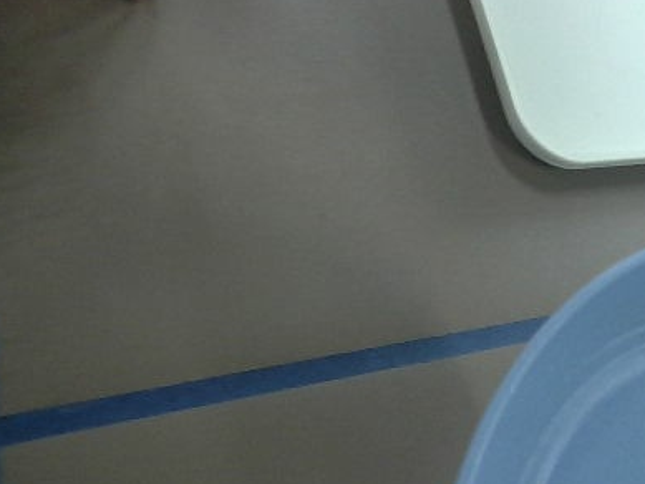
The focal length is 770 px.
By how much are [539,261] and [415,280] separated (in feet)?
0.223

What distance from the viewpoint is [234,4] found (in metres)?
0.356

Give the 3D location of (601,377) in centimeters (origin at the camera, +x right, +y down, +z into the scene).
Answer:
(7.1, 3.5, 19.3)

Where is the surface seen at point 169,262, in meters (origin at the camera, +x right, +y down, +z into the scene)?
(-0.058, 0.008, 0.302)

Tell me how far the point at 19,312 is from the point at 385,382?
139 mm

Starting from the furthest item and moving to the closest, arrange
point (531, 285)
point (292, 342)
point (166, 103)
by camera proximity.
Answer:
1. point (531, 285)
2. point (166, 103)
3. point (292, 342)

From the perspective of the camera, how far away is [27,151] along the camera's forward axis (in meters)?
0.300

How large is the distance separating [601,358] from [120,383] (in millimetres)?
169

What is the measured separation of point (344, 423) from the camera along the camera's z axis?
0.985 ft

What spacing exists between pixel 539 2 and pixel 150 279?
269 mm

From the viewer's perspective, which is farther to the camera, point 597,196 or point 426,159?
point 597,196

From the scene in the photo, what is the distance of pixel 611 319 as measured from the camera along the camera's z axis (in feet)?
0.611

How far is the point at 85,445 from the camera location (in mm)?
269

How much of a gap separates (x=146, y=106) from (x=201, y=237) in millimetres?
61

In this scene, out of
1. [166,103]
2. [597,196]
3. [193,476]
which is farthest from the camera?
[597,196]

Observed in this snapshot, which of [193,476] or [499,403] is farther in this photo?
[193,476]

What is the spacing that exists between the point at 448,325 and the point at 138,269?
0.430ft

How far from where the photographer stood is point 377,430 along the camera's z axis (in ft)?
0.996

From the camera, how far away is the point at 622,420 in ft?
0.643

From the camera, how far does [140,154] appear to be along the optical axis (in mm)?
315

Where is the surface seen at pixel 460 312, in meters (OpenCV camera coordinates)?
(0.060, 0.031, 0.335)

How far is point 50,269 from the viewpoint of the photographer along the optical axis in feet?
0.942

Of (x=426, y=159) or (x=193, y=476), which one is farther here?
(x=426, y=159)
